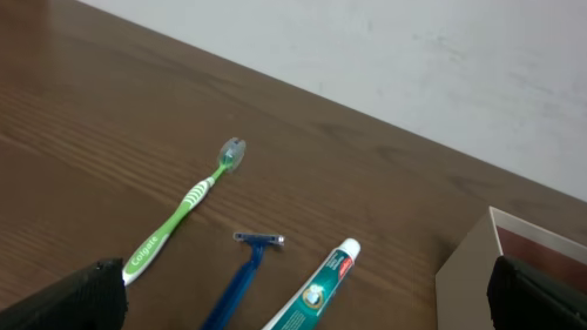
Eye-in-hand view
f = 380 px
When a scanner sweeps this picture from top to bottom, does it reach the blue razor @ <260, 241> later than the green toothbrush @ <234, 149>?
yes
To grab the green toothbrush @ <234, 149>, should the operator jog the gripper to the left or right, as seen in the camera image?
left
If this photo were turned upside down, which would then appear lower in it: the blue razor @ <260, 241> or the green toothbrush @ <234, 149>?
the green toothbrush
